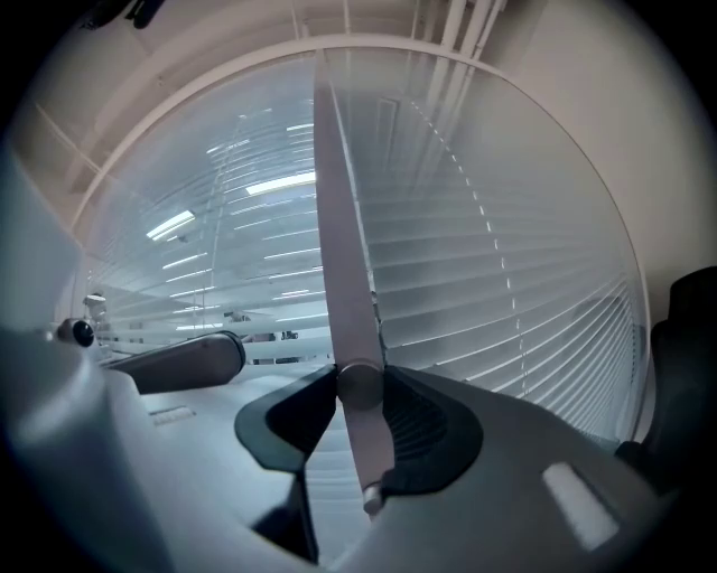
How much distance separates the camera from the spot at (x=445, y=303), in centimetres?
14 centimetres.
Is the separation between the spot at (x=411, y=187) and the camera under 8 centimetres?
Nope.
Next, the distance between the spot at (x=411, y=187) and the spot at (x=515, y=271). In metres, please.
0.15 metres.
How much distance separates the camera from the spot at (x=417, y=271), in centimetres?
15 centimetres.
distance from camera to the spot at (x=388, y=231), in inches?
6 inches.
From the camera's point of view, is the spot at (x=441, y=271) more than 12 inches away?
Nope.
